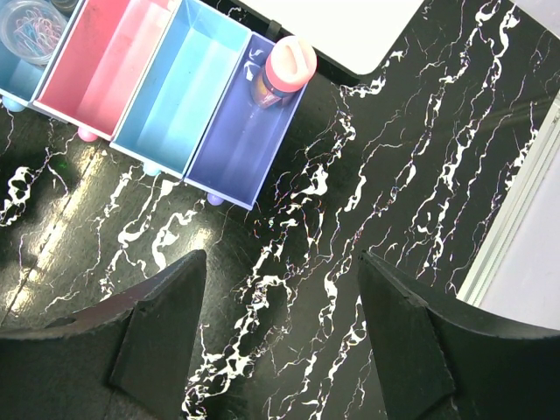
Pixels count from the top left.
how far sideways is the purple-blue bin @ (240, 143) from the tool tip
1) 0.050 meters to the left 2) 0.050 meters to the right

1

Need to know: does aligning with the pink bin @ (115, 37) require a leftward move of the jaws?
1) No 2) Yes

2

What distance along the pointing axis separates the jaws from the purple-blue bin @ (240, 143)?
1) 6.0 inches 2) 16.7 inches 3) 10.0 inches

3

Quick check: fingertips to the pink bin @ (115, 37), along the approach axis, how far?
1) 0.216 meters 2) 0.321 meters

2

